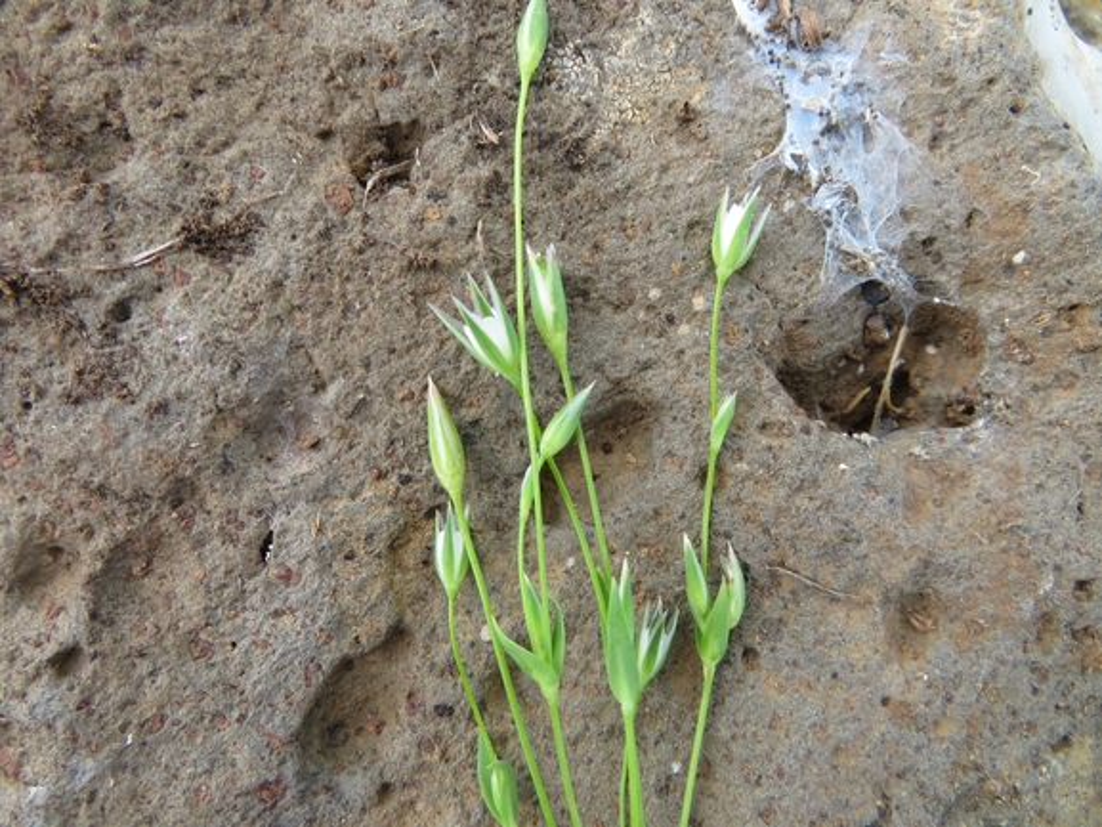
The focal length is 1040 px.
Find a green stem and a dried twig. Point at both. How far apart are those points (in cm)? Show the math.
Green stem: pixel (524, 337), depth ≈ 6.5 cm
Dried twig: pixel (889, 382), depth ≈ 7.5 cm
Gap across the image ≈ 2.6 cm
Depth gap = 7.5 - 6.5 = 1.0 cm
Distance = √(gap across the image² + depth gap²) = √(2.6² + 1.0²) = 2.8 cm
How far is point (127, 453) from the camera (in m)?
0.068
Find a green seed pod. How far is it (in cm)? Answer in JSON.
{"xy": [445, 445], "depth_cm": 6.5}
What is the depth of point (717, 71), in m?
0.074
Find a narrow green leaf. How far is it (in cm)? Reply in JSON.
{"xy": [696, 585], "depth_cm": 6.8}
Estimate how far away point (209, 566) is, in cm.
6.9
